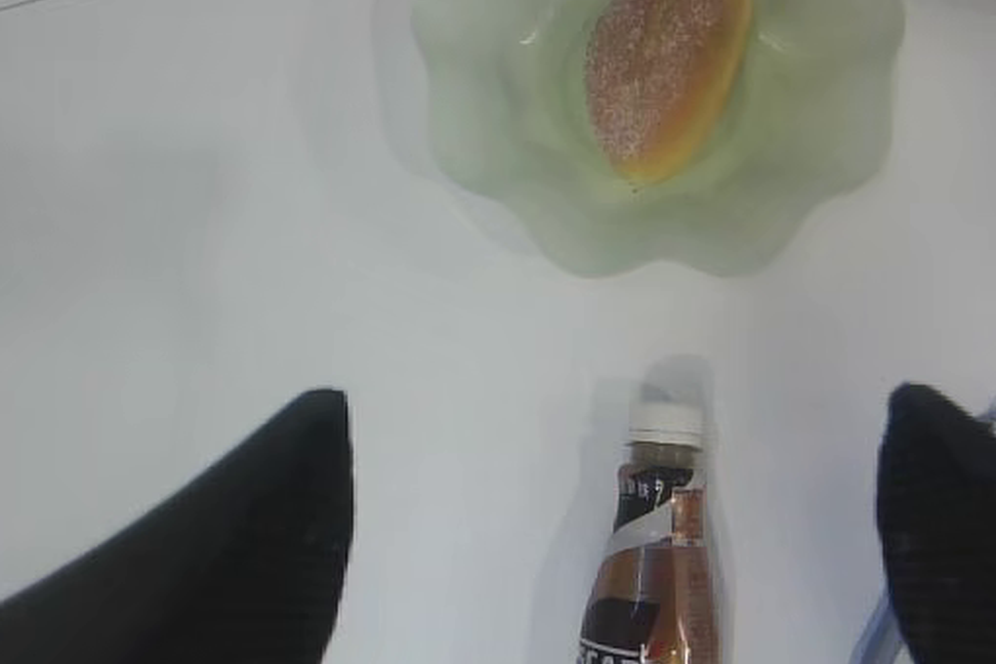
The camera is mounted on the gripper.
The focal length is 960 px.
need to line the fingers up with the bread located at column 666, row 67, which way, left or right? Right
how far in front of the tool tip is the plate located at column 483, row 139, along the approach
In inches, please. 12.5 inches
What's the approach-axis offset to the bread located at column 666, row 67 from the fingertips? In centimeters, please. 30.5 centimeters
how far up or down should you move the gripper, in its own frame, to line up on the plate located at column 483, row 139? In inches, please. Down: 2.3 inches
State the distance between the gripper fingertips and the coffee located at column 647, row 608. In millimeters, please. 287 millimeters
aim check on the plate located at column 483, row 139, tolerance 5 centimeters No
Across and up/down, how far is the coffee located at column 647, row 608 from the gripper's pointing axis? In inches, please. Right: 0.6 inches, down: 8.3 inches
